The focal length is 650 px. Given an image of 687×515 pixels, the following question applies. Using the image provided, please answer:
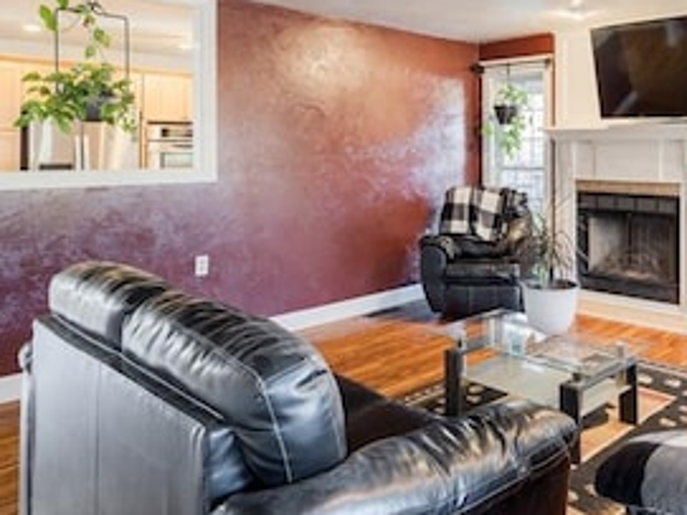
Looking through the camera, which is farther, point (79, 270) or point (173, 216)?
point (173, 216)

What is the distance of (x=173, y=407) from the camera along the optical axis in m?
1.48

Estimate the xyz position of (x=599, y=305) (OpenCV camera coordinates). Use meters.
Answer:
(2.01, 0.38, 4.93)

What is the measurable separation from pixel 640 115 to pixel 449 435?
3882mm

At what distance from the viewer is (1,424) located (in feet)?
12.3

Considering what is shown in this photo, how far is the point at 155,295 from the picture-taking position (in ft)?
5.91

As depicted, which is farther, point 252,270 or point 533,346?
point 252,270

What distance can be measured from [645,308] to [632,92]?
1.63m

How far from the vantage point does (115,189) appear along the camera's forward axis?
14.1 ft

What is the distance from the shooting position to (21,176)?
3.95 m

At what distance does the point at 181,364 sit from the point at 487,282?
11.6 ft

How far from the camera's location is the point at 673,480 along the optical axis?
3.75 feet

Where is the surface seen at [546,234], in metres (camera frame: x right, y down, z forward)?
(1.45, -0.16, 4.49)

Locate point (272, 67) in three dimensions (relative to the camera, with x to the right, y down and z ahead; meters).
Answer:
(-0.48, -1.38, 4.76)

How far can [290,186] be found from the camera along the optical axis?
5000mm

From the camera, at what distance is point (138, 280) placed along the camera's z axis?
1.96 m

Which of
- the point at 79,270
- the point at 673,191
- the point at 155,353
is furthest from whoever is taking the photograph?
the point at 673,191

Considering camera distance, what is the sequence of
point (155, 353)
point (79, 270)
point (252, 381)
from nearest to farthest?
1. point (252, 381)
2. point (155, 353)
3. point (79, 270)

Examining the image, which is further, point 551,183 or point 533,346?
point 551,183

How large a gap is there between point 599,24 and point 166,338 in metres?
4.43

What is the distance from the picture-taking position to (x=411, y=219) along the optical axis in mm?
5683

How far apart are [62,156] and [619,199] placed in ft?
13.3

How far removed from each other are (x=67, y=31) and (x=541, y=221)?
3959 millimetres
